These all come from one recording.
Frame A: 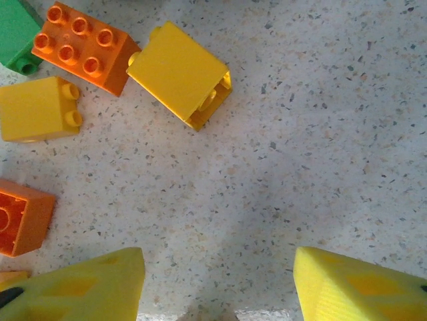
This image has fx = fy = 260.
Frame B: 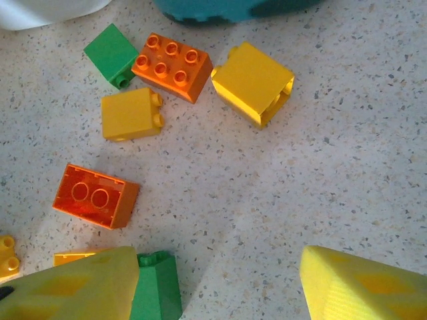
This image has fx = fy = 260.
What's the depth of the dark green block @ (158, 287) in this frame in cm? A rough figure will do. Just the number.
15
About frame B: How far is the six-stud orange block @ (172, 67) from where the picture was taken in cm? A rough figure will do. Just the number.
18
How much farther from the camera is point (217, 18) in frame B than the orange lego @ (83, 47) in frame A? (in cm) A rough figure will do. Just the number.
4
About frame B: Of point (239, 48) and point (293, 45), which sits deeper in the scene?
point (293, 45)
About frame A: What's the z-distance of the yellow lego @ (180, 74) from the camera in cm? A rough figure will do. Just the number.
12
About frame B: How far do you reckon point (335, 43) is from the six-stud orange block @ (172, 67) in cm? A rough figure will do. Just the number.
11
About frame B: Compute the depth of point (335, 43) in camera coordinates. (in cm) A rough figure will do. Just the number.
18
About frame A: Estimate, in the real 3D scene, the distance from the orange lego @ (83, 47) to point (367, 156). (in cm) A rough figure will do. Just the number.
16
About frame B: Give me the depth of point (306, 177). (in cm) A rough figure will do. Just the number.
17
